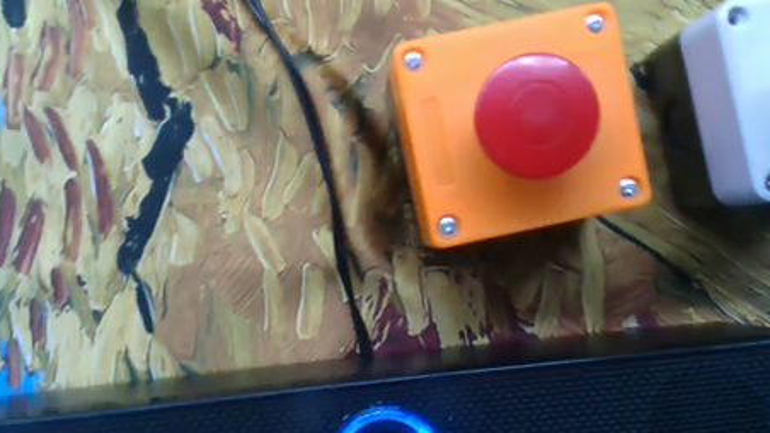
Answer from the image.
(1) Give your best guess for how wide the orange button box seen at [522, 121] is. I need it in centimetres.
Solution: 7.9 cm
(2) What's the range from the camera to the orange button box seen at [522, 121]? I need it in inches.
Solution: 9.2 in
